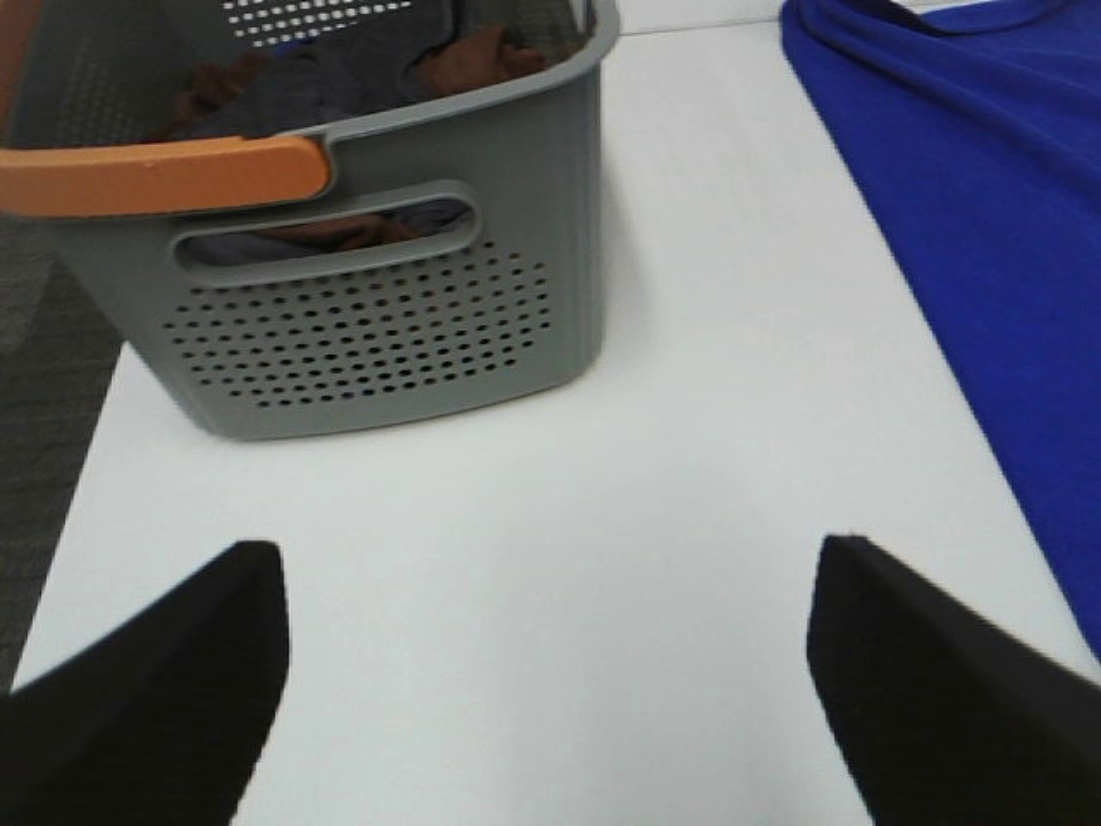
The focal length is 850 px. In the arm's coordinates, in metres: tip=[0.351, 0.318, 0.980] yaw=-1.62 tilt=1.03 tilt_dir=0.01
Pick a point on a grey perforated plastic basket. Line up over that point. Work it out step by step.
Grey perforated plastic basket: at (468, 317)
Spot straight below the gripper: below the picture
Gap right in the picture: about -0.050 m
Gap up in the picture: about 0.216 m
Picture right, in the arm's axes = (cos(yaw), sin(yaw)) = (cos(-1.62), sin(-1.62)) = (-0.049, -0.999)
Picture up, in the arm's axes = (-sin(yaw), cos(yaw)) = (0.999, -0.049)
Move = gap right * picture right + gap up * picture up = -0.050 * (-0.049, -0.999) + 0.216 * (0.999, -0.049) = (0.218, 0.039) m
Target = tip + move = (0.351, 0.318) + (0.218, 0.039) = (0.569, 0.357) m
Distance to move = sqrt(0.218^2 + 0.039^2) = 0.221 m
Lined up before the move (within 0.02 m)? 0.221 >= 0.02, so no
